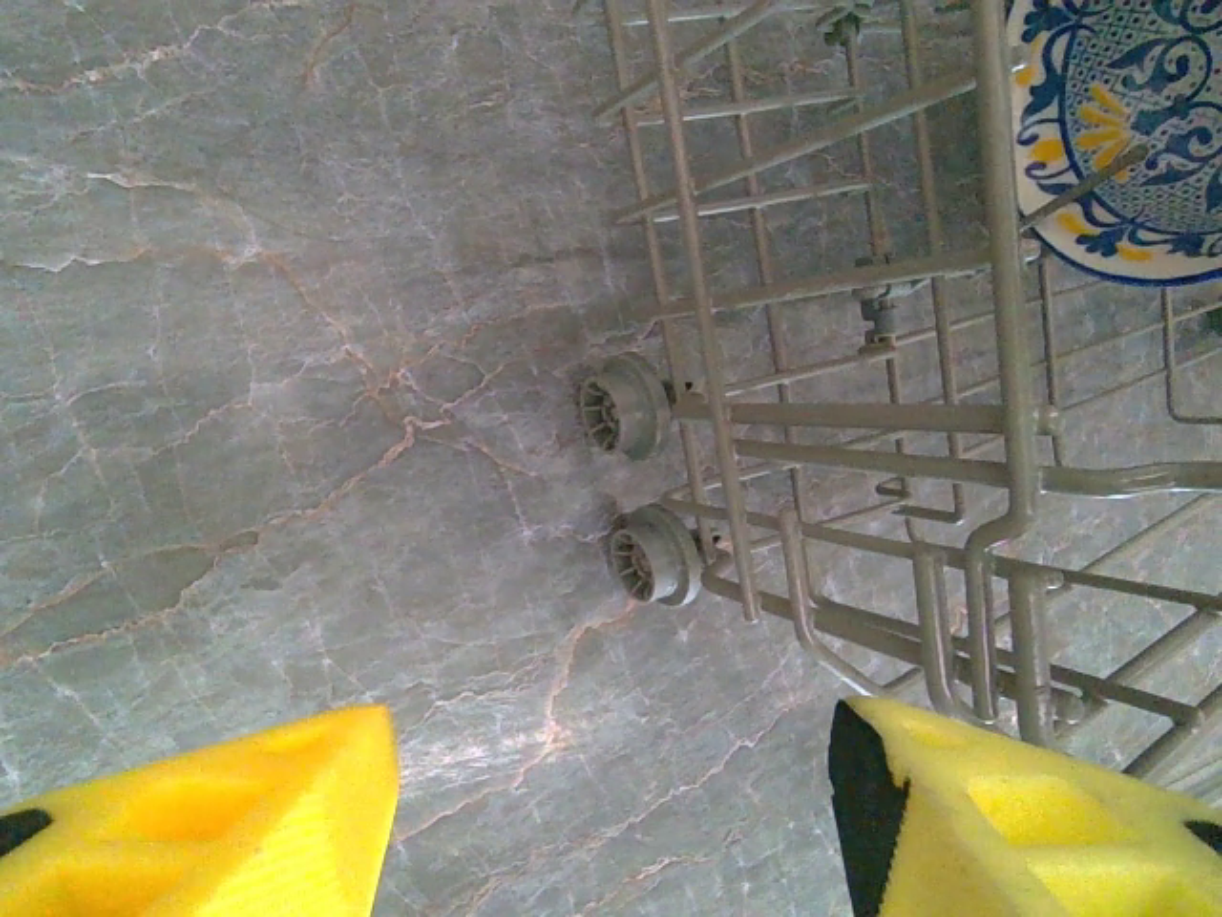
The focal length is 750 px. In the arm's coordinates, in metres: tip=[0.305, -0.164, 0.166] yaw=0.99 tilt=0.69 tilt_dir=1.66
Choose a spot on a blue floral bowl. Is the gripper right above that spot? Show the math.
Blue floral bowl: pixel (1121, 75)
Spot straight below the gripper: (339, 559)
Error right in the image ≈ 0.222 m
Error up in the image ≈ 0.148 m
Image right, in the arm's axes = (cos(yaw), sin(yaw)) = (cos(0.99), sin(0.99)) = (0.549, 0.836)
Image up, in the arm's axes = (-sin(yaw), cos(yaw)) = (-0.836, 0.549)
Move = error right · image right + error up · image up = 0.222 · (0.549, 0.836) + 0.148 · (-0.836, 0.549) = (-0.002, 0.267) m
New position = tip + move = (0.305, -0.164) + (-0.002, 0.267) = (0.303, 0.103) m
Length of the move = √((-0.002)² + 0.267²) = 0.267 m
Lined up (within 0.02 m)? 0.267 ≥ 0.02, so no
